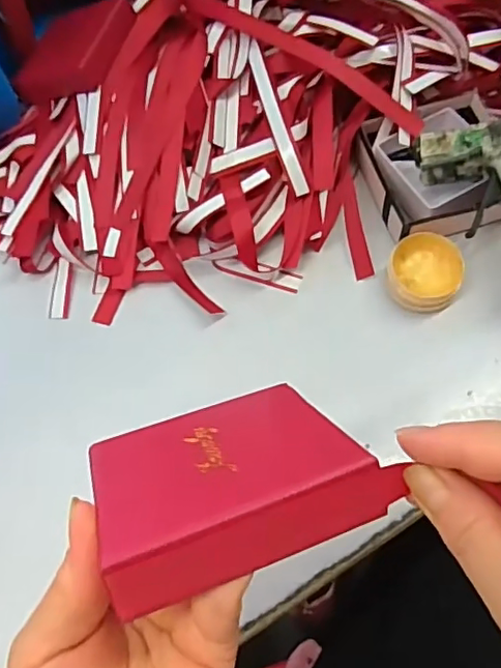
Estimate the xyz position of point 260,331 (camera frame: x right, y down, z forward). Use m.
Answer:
(0.007, -0.001, 0.435)

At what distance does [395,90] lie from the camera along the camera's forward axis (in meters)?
0.460

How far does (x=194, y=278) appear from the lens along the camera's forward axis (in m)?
0.459

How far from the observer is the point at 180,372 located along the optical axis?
1.420ft

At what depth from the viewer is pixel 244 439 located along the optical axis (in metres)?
0.221

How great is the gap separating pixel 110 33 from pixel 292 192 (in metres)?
0.217

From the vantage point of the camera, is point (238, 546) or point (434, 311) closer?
point (238, 546)

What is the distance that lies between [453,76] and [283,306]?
0.772ft

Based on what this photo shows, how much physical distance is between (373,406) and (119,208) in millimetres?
250

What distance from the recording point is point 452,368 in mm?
412

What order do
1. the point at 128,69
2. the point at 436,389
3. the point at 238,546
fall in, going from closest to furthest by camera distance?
1. the point at 238,546
2. the point at 436,389
3. the point at 128,69

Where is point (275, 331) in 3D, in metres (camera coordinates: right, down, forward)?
(0.019, -0.001, 0.435)

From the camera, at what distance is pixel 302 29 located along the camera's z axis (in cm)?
50.2

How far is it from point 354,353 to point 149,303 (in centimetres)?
15.9

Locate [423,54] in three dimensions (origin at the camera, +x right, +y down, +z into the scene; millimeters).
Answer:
(141, -226, 479)

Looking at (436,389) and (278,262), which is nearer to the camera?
(436,389)

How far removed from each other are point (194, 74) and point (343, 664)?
60.7cm

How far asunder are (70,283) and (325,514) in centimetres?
34.2

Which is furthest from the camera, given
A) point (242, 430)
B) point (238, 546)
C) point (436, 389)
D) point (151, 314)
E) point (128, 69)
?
point (128, 69)

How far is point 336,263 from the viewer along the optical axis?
0.458 metres

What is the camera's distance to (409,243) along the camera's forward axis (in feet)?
1.429

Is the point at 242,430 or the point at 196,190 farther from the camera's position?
the point at 196,190

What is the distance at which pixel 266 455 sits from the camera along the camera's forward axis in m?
0.208
